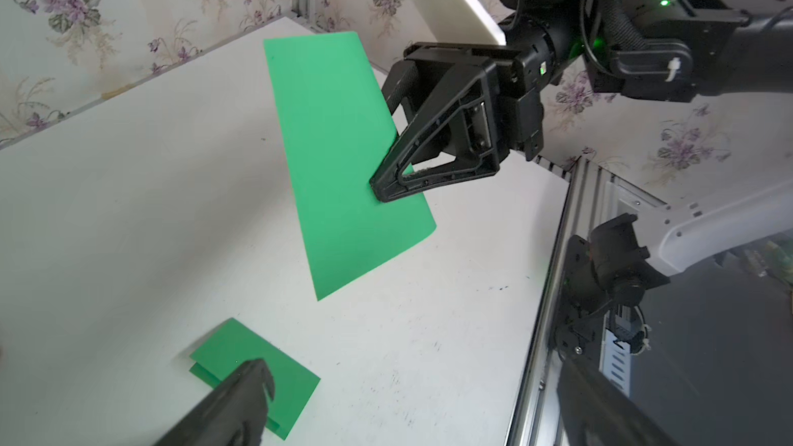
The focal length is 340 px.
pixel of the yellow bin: Not in frame.
remaining stroke from the jaw tips to the paper @ x=336, y=132: 9.8 cm.
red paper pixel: Not visible.
